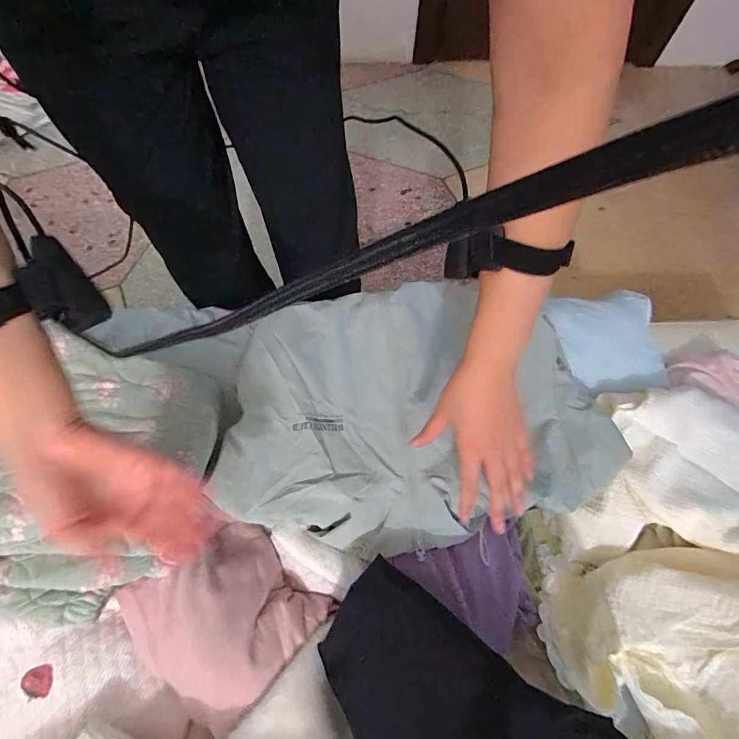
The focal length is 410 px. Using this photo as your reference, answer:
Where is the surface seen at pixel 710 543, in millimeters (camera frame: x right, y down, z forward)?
(423, 216, 510)

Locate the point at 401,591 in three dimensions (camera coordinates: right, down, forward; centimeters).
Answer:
(3.3, 23.2, 42.8)

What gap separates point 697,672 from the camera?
1.563 feet

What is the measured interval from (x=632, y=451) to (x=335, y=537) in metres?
0.402

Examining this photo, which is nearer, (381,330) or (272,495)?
(272,495)

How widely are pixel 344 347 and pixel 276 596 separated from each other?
0.329 meters

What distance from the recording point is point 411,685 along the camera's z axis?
0.385 m

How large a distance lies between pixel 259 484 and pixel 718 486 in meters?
0.605

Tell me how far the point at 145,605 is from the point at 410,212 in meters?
1.372

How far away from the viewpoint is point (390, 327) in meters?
0.600

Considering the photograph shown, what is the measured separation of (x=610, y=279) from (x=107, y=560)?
229.3 centimetres

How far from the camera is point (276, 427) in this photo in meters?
0.522

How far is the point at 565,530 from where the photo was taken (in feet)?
1.797

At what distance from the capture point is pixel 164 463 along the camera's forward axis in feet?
1.189

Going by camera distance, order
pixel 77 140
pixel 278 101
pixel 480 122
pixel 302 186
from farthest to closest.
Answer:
pixel 480 122, pixel 302 186, pixel 278 101, pixel 77 140

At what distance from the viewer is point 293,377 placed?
55.7cm

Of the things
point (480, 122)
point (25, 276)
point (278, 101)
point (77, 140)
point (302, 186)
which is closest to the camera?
point (25, 276)

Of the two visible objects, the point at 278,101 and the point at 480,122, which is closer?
the point at 278,101

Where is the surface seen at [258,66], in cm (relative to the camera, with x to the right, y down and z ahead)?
(-14.1, -38.4, 52.1)

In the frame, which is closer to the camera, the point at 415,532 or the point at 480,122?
the point at 415,532

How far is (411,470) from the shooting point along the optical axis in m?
0.511

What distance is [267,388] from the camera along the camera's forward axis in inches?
21.35

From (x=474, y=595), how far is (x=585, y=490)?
0.188 meters
